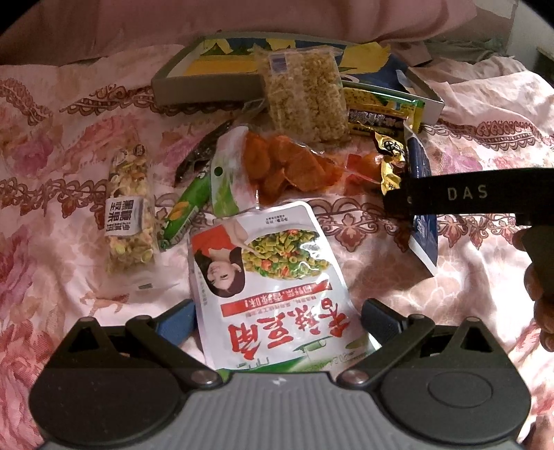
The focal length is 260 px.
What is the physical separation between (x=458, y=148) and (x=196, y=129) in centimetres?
33.0

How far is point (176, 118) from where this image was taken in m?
0.264

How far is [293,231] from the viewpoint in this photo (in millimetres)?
184

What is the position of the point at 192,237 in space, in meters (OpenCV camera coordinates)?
(-0.065, -0.002, 0.183)

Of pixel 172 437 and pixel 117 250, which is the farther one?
pixel 117 250

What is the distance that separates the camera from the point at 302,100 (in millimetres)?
215

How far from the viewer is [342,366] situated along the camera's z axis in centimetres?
12.5

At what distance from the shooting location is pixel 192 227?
0.190 meters

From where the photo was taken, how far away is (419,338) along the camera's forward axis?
0.076 m

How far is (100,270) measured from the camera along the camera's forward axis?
15.0 cm

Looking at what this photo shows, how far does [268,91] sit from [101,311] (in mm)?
219

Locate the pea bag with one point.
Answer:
[274,294]

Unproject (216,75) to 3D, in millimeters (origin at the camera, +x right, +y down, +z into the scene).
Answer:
(-67, -171, 221)

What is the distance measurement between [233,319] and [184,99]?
241 millimetres

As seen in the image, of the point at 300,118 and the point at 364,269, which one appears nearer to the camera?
the point at 364,269

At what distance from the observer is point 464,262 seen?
0.592ft

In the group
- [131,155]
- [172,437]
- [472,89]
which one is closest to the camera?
[172,437]

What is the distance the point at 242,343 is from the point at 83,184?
8.53 inches
